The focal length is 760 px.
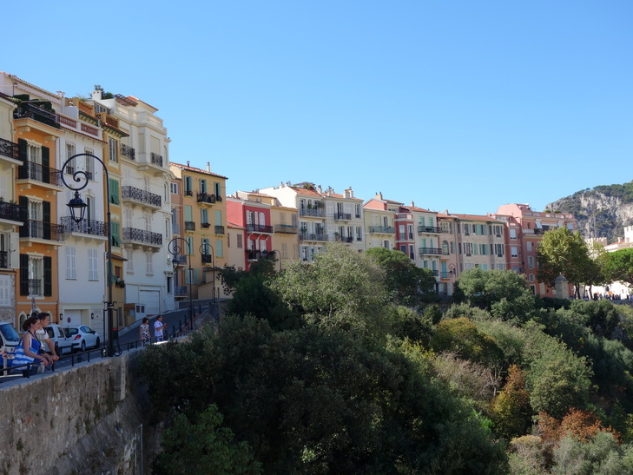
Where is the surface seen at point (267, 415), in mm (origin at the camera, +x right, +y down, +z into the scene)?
(-1573, 5757, 24578)

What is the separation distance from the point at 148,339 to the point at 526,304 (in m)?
46.9

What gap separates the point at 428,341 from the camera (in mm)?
49156

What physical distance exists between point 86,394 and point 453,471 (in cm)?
1622

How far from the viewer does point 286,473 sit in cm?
2433

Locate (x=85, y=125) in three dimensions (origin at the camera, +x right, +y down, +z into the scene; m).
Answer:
(-12.85, -6.23, 42.28)

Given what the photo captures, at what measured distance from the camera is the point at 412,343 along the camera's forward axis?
157ft

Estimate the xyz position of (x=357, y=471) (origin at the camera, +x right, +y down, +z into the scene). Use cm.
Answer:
(143, 820, 2659)

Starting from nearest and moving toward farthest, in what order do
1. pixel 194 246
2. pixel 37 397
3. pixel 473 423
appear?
pixel 37 397 → pixel 473 423 → pixel 194 246

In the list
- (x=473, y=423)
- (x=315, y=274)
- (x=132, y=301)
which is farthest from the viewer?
(x=132, y=301)

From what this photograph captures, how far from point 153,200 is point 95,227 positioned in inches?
412

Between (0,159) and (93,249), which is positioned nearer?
(0,159)

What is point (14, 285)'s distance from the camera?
3544 centimetres

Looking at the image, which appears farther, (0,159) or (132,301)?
(132,301)

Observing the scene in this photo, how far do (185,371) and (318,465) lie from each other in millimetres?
5849

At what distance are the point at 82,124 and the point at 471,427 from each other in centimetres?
2636

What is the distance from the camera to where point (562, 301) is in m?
79.3

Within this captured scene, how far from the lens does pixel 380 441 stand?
1081 inches

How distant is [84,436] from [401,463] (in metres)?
14.6

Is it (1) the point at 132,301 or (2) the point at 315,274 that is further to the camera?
(1) the point at 132,301

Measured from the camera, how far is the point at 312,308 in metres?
38.5

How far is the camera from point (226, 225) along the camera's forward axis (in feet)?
221

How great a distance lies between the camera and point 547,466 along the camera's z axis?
132 ft
